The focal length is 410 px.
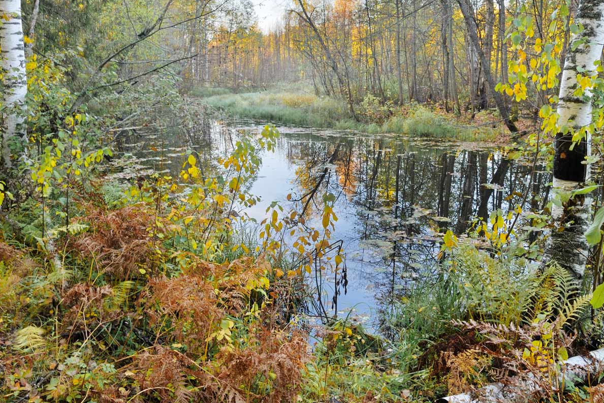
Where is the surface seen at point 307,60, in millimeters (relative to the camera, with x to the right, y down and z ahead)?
(429, -11142, 32637)

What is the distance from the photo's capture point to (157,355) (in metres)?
2.32

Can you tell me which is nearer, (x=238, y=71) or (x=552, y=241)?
(x=552, y=241)

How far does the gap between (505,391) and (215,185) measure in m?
2.83

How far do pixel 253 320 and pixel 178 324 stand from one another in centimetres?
70

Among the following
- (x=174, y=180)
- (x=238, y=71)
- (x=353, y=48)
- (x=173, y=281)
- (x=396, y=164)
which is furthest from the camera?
(x=238, y=71)

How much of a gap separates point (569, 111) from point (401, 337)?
239cm

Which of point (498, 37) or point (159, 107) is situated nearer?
point (159, 107)

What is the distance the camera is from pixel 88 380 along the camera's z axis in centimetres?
224

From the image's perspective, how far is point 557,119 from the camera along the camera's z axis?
3.14m

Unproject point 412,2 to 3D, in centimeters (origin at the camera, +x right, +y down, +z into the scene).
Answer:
(445, -799, 1639)

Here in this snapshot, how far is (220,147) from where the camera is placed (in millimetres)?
13618

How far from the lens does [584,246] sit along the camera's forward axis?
11.4ft

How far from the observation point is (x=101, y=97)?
6114 mm

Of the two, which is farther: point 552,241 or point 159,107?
point 159,107

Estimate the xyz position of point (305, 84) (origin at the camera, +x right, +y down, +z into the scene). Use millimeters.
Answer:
(308, -10653, 37425)

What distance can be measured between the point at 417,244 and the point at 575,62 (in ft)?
9.87

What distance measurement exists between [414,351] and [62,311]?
2.70m

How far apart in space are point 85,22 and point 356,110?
40.7 ft

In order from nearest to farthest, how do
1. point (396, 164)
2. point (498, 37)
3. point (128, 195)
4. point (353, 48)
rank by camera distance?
point (128, 195)
point (396, 164)
point (498, 37)
point (353, 48)

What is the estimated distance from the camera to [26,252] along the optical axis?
12.7ft

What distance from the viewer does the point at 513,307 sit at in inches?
125

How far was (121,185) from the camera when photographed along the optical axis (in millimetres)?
6543
